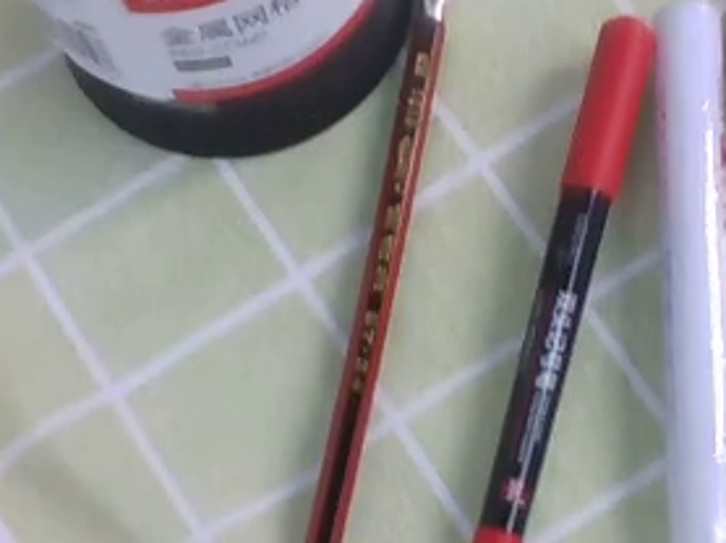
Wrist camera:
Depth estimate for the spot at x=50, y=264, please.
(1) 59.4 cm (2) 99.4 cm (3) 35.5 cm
(3)

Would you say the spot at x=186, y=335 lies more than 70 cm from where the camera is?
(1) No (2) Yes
(1)

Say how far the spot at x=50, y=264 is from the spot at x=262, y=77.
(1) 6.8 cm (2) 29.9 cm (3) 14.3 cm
(1)

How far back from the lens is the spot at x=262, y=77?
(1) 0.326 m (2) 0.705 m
(1)

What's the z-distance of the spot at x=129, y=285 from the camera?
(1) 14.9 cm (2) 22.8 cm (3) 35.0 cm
(3)

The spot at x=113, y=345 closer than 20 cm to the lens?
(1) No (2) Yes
(1)

